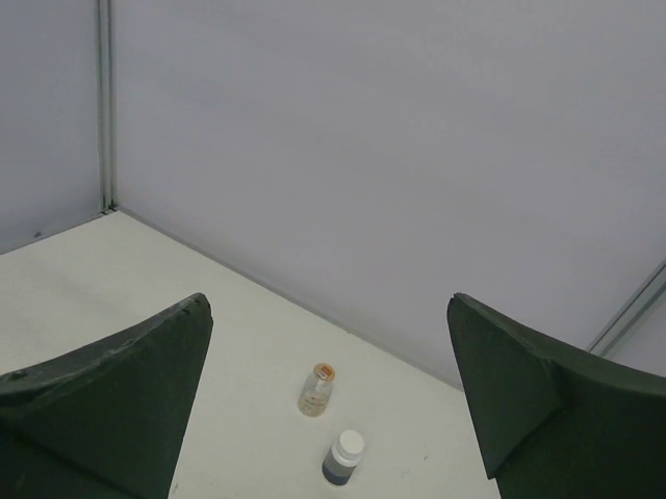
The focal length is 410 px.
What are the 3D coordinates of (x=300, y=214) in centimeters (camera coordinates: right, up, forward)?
(-7.6, 8.4, 90.3)

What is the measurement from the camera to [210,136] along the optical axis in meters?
0.913

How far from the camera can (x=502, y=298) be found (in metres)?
0.797

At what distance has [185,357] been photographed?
122 mm

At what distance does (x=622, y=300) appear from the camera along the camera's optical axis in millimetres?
710

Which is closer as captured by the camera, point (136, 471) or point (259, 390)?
point (136, 471)

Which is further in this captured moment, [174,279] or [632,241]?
[174,279]

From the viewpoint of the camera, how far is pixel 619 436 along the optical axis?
0.201ft

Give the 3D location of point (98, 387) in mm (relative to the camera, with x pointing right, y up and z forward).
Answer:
(-45, -26, 77)

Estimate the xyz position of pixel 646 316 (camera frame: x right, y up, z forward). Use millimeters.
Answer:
(536, -110, 688)

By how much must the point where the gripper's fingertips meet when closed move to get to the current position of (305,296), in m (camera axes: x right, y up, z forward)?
(-0.070, -0.091, 0.841)

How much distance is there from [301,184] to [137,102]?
0.458 meters

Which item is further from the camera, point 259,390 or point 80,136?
point 80,136

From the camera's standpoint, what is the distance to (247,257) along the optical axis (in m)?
1.014

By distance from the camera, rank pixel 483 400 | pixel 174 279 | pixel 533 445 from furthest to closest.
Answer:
pixel 174 279 → pixel 483 400 → pixel 533 445

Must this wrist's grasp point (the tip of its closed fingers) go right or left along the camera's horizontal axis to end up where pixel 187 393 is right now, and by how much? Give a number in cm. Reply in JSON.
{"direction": "left", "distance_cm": 4.4}

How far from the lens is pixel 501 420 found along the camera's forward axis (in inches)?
4.05

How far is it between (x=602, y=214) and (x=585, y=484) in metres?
0.727

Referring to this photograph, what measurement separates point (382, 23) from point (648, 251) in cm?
58.6

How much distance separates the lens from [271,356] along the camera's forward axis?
0.807 meters

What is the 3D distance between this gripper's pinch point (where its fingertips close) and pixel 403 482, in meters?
0.636

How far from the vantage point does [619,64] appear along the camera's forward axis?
584 millimetres

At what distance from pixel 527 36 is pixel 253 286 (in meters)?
0.732

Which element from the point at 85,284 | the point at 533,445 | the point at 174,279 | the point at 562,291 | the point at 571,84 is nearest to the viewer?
the point at 533,445

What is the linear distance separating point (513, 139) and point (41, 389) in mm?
736

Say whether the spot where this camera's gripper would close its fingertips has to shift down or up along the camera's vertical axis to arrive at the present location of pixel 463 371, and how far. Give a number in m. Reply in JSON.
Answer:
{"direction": "down", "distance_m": 0.021}

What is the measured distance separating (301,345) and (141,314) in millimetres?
329
